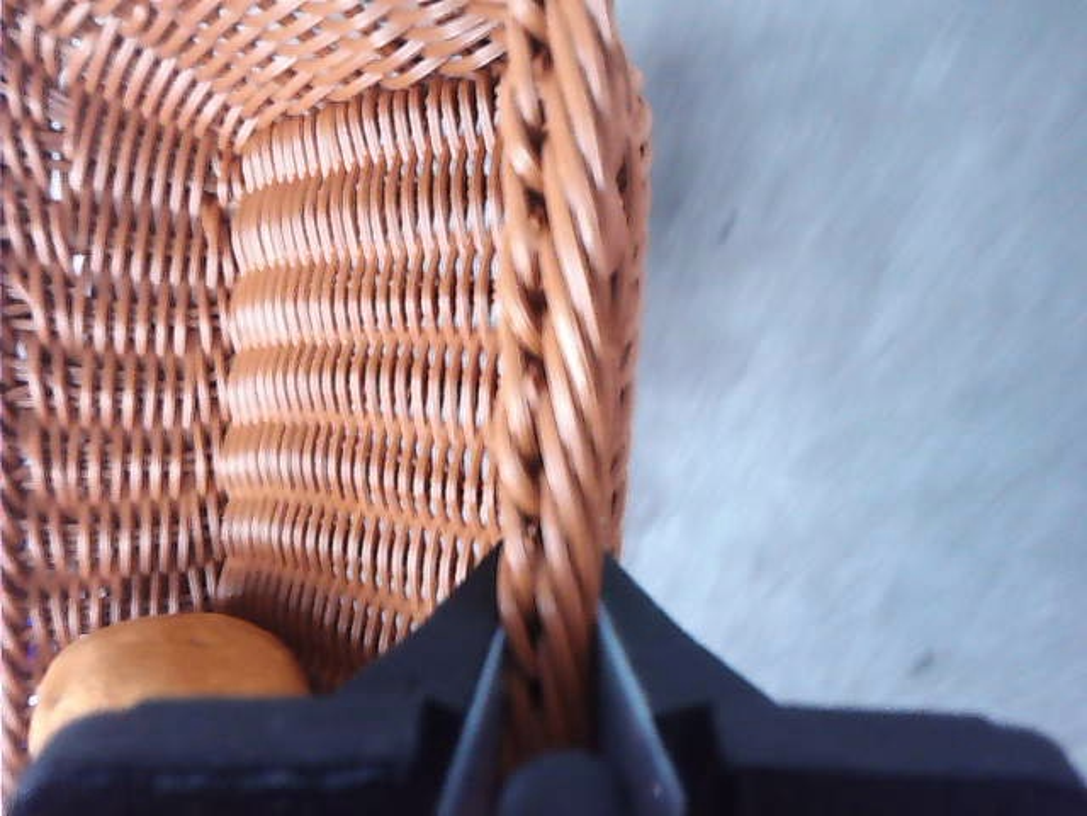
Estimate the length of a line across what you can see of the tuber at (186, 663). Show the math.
Physical size ~ 6.0 cm
Endpoints: (34, 699), (282, 642)
Apparent size = sqrt((282 - 34)**2 + (699 - 642)**2) = 254 px
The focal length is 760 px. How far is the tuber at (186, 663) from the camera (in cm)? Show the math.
Distance = focal length * physical size / apparent size = 760 * 6.0 / 254 = 18.0 cm
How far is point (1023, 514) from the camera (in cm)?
22.9
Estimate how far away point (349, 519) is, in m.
0.190
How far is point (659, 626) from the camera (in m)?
0.097
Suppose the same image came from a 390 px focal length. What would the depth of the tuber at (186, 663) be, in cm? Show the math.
Distance = focal length * physical size / apparent size = 390 * 6.0 / 254 = 9.2 cm
